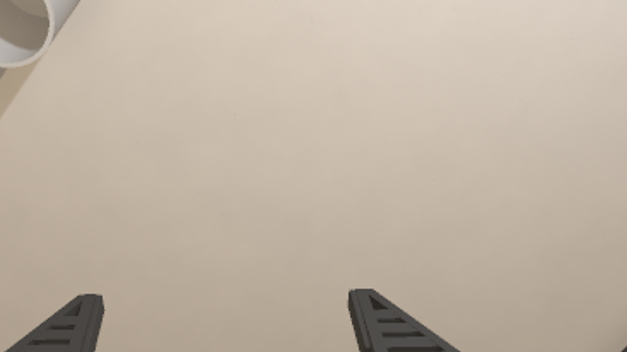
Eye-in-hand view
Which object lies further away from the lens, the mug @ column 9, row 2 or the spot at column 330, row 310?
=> I'd go with the spot at column 330, row 310.
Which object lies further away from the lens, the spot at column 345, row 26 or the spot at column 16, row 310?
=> I'd go with the spot at column 16, row 310.
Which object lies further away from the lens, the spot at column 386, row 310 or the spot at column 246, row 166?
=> I'd go with the spot at column 246, row 166.
